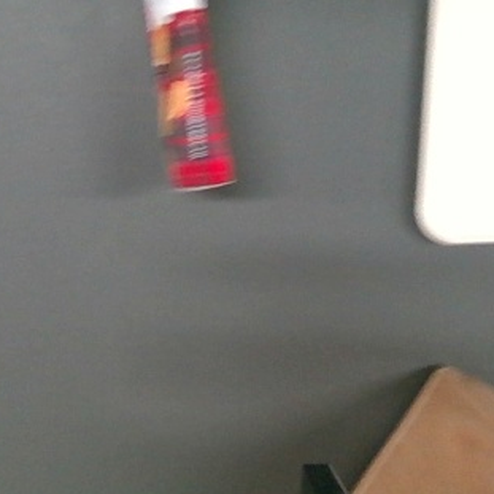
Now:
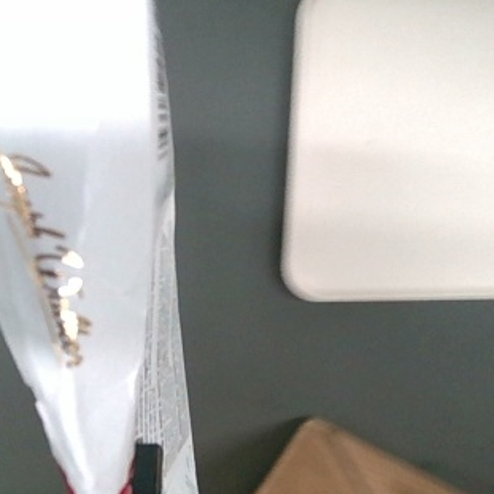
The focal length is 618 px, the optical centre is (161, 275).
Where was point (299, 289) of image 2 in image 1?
[431, 232]
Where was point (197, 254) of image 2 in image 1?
[330, 199]
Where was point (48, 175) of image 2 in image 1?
moved
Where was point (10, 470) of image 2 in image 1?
[143, 419]
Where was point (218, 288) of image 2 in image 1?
[350, 233]
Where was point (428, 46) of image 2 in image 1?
out of view
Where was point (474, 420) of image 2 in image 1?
out of view
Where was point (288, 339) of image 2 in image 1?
[420, 283]
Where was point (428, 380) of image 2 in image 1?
out of view
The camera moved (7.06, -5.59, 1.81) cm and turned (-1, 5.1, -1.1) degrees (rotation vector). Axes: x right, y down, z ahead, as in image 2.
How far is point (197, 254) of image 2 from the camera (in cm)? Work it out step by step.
In image 1: (330, 199)
Lens distortion: small
Corrected for the turn = (330, 199) rotated by (1, -5.1, 1.1) degrees = (274, 192)
Shift in x = 274 - 197 = 77 px
Pixels from centre = 274 - 161 = 113 px
Depth = (focal length · move right - pixels from centre · move ahead) / shift = (618 · 7.06 - 113 · 1.81) / 77 = (4363.08 - 204.53) / 77 = 4158.55 / 77 = 54.0 cm
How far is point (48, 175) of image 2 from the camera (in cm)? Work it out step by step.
In image 1: it moved, so can't triangulate
Depth ≈ 8.0 cm
